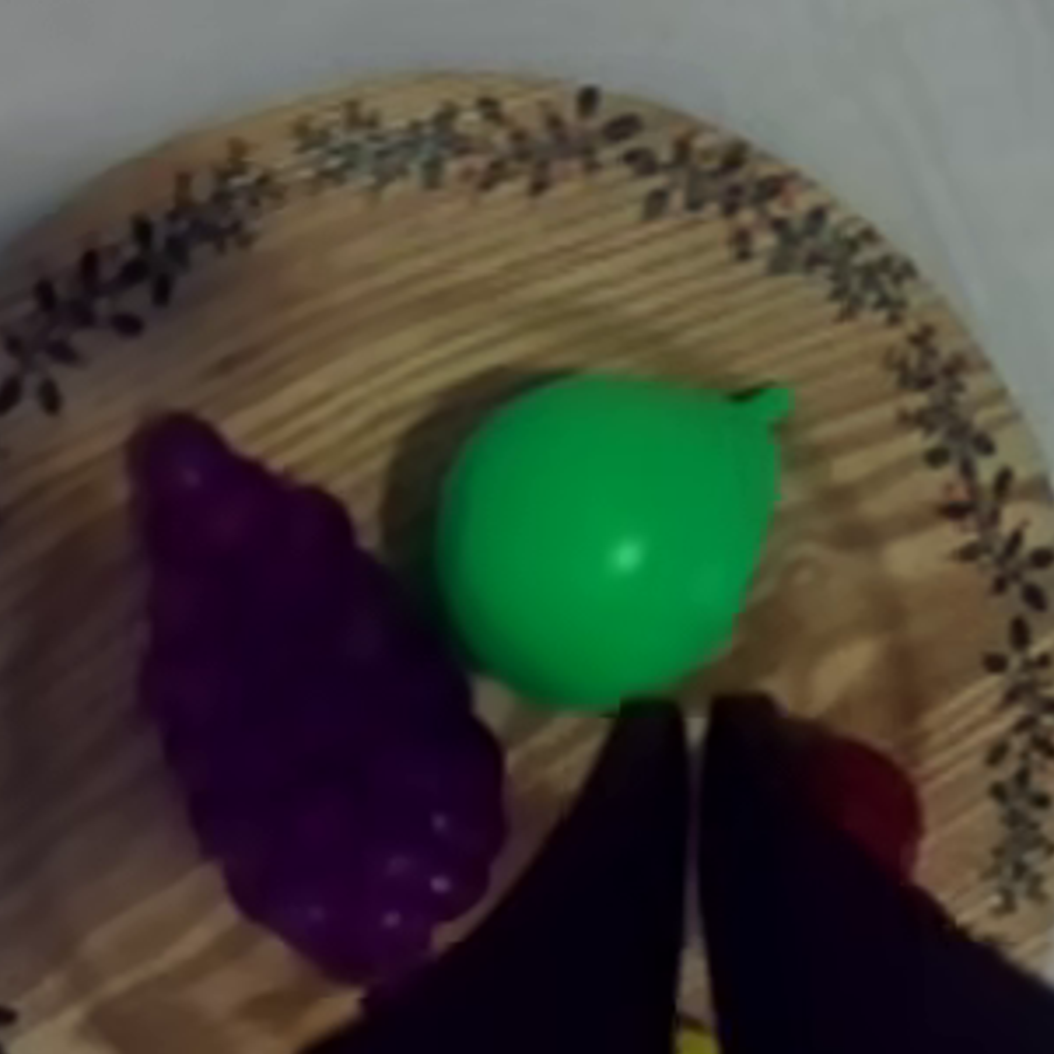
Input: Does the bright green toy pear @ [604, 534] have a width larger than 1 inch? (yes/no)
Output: Yes.
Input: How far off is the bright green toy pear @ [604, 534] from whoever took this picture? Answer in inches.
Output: Approximately 10.6 inches.
